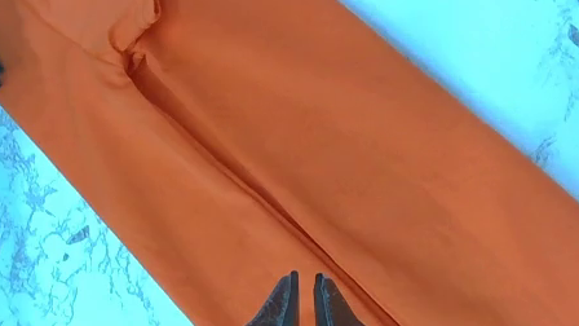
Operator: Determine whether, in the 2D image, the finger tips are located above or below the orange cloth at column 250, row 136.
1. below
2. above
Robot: 1
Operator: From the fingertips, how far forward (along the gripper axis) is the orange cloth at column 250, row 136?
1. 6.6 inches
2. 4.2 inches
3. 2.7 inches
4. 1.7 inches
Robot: 1
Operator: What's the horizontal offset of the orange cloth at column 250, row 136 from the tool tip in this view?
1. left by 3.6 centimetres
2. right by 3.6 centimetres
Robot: 1
